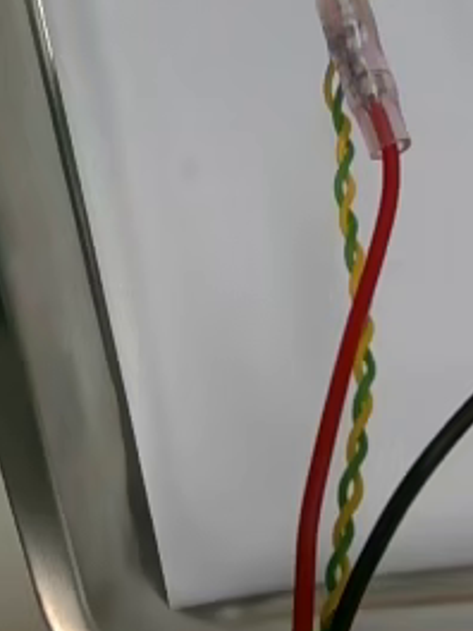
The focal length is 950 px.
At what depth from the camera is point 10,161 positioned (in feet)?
0.64

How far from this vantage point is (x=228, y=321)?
0.21 m

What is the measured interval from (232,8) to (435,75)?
0.04 meters

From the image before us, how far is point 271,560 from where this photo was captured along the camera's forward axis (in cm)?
22.5

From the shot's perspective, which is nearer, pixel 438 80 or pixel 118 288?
pixel 438 80

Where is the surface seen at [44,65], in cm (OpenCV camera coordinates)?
(-4.0, -5.3, 20.6)

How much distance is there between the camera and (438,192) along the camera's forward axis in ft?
0.65

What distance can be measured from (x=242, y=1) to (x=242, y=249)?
0.05 meters

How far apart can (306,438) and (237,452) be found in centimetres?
1.7

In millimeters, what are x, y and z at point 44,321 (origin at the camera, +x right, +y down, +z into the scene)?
(-40, 1, 202)

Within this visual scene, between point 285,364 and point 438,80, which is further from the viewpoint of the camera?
point 285,364

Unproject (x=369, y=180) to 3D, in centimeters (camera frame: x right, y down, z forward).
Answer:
(2.8, -2.9, 20.0)

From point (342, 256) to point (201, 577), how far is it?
0.281ft

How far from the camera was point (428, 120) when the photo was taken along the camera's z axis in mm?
196

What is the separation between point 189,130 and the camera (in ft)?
0.68

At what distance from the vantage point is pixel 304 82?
0.20 meters

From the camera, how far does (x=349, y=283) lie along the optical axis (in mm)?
206

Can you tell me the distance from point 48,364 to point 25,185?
3.7cm

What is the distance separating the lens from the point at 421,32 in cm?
19.2

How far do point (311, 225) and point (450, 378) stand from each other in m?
0.05
